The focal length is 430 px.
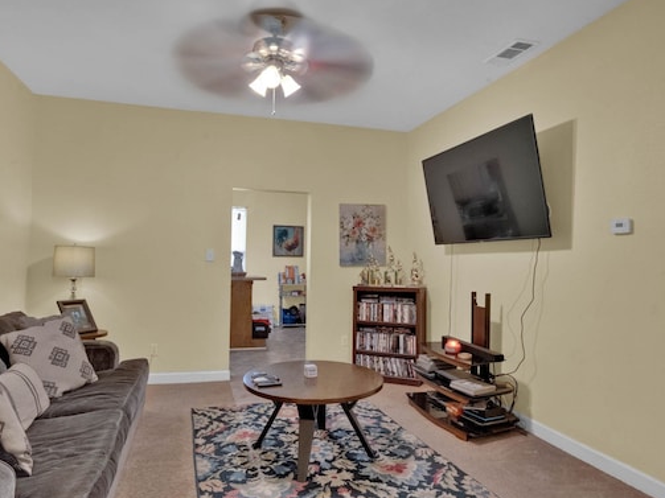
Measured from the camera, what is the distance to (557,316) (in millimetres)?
2928

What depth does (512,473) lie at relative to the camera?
2.48 m

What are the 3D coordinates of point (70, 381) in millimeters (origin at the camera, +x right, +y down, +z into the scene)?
(-1533, 774, 2495)

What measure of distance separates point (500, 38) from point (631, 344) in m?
2.07

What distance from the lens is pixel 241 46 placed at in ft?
9.95

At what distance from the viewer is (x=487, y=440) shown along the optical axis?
2941 millimetres

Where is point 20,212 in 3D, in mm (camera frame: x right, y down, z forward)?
(-2741, -324, 3765)

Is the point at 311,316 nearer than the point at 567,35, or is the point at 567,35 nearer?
the point at 567,35

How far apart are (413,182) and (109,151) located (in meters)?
3.17

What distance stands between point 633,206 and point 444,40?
1.58m

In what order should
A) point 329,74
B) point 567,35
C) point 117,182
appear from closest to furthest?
point 567,35, point 329,74, point 117,182

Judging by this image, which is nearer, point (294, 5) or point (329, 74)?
point (294, 5)

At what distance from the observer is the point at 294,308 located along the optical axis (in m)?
8.36

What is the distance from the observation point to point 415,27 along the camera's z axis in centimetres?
278

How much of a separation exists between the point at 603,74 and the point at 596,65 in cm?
9

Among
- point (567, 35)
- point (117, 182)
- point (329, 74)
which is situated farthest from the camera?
point (117, 182)

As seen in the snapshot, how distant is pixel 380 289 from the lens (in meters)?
4.51

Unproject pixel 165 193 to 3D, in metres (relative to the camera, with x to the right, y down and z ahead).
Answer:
(-1.67, -0.55, 4.30)

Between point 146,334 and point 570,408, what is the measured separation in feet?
12.0

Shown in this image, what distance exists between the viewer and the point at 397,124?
479 centimetres

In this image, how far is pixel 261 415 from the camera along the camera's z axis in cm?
332

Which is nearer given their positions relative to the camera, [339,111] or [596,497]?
[596,497]

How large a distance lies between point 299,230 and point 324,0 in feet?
20.6
